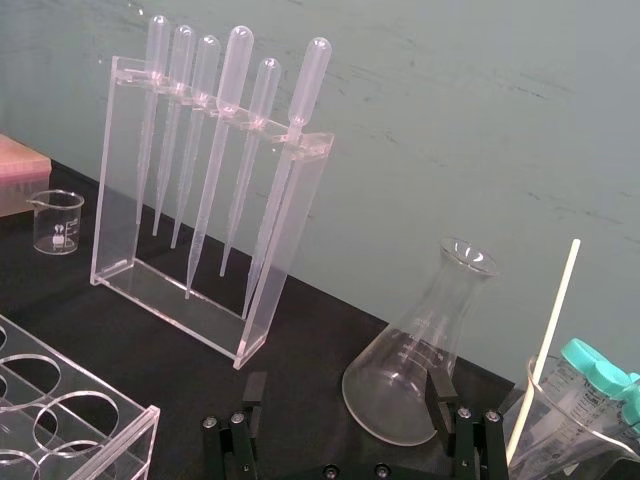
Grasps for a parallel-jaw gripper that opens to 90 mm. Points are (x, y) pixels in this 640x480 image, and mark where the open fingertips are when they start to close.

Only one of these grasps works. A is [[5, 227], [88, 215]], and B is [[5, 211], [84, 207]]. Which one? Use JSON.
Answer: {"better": "A", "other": "slips"}

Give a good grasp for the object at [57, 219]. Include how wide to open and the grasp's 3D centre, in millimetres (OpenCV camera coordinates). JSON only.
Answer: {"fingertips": [[12, 229], [94, 224]], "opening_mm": 65, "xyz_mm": [-248, -18, 362]}

